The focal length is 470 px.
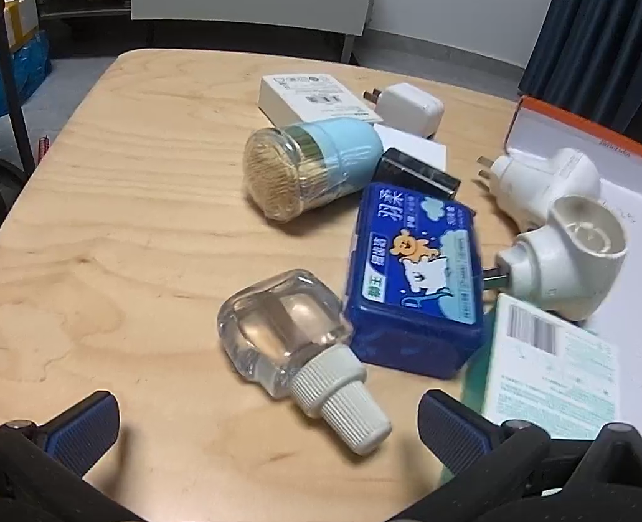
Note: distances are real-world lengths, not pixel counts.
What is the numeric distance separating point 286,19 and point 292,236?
1026 mm

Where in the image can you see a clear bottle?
(282,328)

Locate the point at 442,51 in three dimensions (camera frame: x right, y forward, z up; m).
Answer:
(0.474, 1.615, 0.795)

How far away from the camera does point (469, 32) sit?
5.123ft

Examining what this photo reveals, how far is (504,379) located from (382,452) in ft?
0.176

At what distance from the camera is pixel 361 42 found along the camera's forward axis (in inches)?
62.34

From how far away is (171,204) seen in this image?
0.819 ft

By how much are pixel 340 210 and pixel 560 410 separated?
15.9cm

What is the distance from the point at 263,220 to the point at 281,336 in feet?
0.314

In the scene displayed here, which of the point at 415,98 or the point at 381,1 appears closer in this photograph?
the point at 415,98

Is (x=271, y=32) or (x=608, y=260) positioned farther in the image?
(x=271, y=32)

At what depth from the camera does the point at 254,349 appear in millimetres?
167

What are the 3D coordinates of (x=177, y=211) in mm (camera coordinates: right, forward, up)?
(-78, 246, 28)

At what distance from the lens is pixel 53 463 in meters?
0.072

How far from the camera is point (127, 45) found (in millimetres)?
1296

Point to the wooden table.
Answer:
(123, 213)

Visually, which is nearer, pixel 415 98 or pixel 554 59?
pixel 415 98

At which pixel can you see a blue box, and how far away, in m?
(416, 281), 0.186 m

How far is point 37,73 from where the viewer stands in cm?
105.2

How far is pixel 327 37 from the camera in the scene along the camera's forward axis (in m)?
1.467
